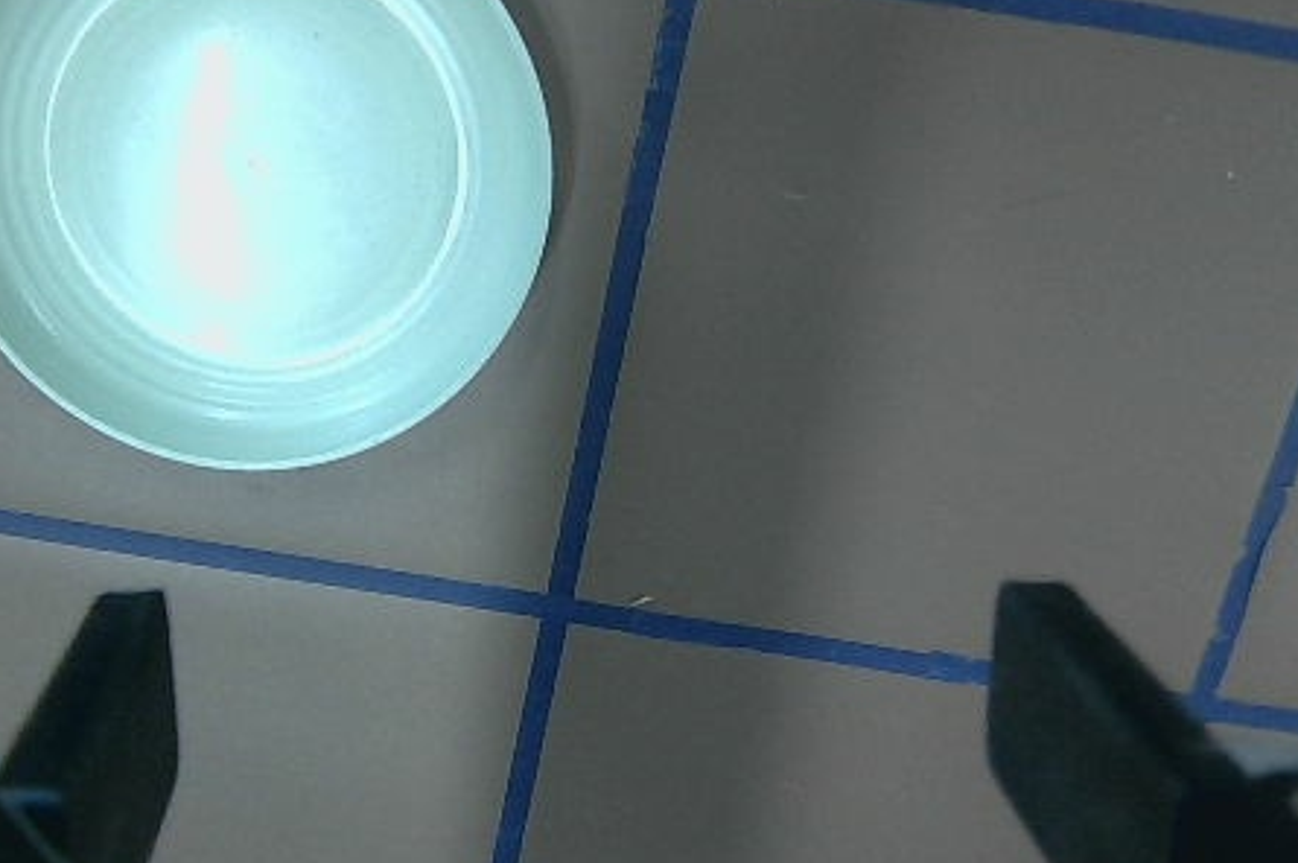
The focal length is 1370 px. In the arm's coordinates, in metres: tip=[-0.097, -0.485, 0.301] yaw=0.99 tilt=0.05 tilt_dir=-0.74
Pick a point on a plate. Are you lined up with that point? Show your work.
Plate: at (240, 155)
Going straight down, the gripper lands at: (543, 182)
Error right in the picture ≈ -0.099 m
Error up in the picture ≈ 0.007 m
Picture right, in the arm's axes = (cos(yaw), sin(yaw)) = (cos(0.99), sin(0.99)) = (0.549, 0.836)
Picture up, in the arm's axes = (-sin(yaw), cos(yaw)) = (-0.836, 0.549)
Move = error right × picture right + error up × picture up = -0.099 × (0.549, 0.836) + 0.007 × (-0.836, 0.549) = (-0.060, -0.079) m
New position = tip + move = (-0.097, -0.485) + (-0.060, -0.079) = (-0.157, -0.564) m
Distance to move = √((-0.060)² + (-0.079)²) = 0.099 m
Lined up (within 0.02 m)? 0.099 ≥ 0.02, so no
